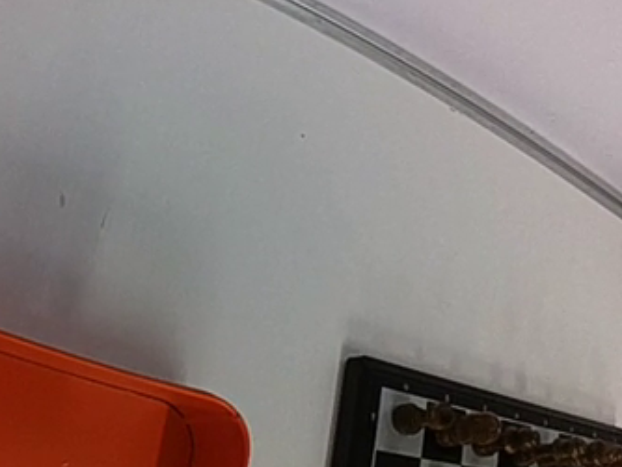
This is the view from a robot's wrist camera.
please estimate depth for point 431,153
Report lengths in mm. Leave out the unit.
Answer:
421
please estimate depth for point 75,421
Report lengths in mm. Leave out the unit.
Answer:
242
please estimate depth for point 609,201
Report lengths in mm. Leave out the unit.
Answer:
581
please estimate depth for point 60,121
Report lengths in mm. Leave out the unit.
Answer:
280
